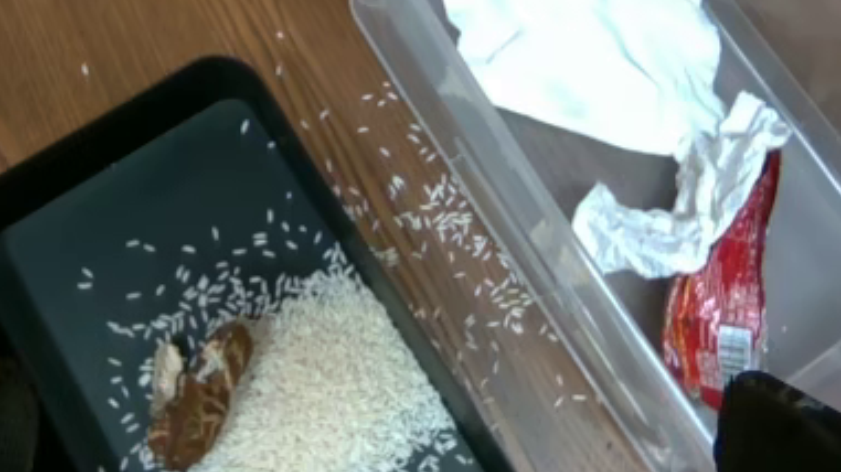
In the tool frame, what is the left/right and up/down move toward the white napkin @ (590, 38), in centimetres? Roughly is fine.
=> 11 centimetres right, 5 centimetres down
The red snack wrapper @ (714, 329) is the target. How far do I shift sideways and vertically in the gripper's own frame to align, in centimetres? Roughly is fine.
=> 16 centimetres right, 16 centimetres down
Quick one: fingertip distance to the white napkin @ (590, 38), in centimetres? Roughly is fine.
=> 33 centimetres
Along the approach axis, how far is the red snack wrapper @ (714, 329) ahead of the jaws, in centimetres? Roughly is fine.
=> 20 centimetres
